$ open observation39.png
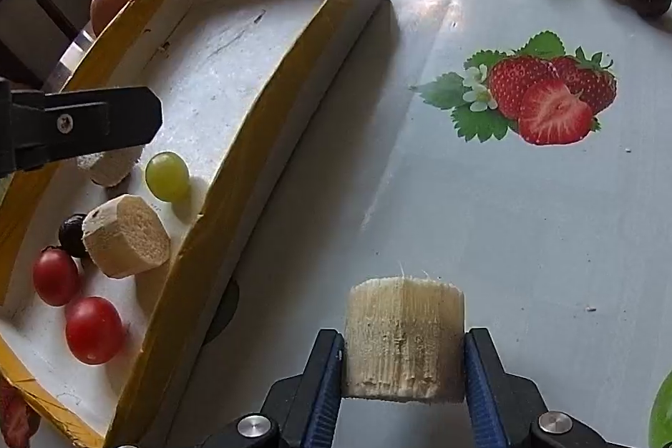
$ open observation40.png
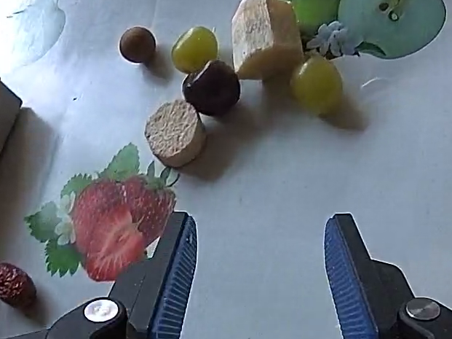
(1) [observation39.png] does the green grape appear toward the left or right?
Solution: left
